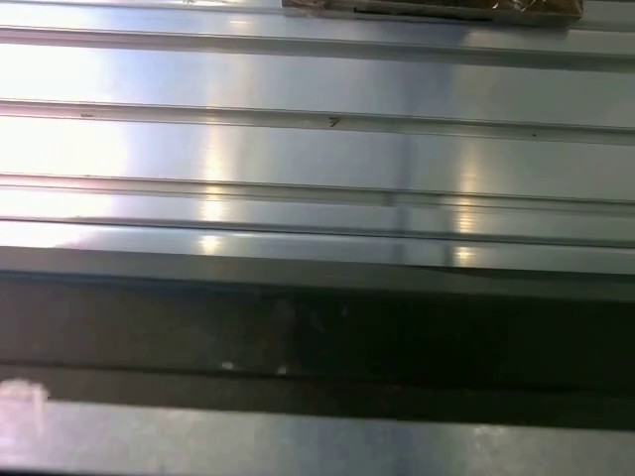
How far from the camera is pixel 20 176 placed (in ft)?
0.698

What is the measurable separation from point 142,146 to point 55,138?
49mm

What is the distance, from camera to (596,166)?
213 mm

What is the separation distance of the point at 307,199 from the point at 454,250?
86 millimetres

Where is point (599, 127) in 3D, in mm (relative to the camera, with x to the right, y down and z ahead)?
(154, -63, 210)

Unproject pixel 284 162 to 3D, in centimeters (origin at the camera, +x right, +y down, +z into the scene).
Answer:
(-1.7, -4.4, 21.4)

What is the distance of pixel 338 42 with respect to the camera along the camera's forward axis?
0.212 metres

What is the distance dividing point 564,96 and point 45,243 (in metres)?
0.294

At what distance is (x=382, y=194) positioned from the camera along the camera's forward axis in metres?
0.217

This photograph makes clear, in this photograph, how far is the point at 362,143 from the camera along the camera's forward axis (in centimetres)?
21.5

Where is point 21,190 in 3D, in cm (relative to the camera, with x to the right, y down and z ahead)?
(-16.1, -2.9, 21.3)

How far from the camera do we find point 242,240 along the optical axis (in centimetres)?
21.6

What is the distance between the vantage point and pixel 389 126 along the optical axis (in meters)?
0.215

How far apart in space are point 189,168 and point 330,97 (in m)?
0.086

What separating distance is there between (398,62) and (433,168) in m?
0.060

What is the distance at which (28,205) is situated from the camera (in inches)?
8.36

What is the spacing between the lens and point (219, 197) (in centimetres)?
21.6

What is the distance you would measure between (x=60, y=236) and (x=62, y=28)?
110 millimetres
